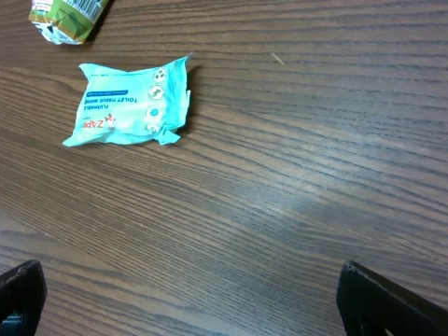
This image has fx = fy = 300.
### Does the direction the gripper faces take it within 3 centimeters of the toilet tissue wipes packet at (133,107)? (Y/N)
N

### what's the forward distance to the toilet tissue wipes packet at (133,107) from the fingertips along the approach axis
~7.0 inches

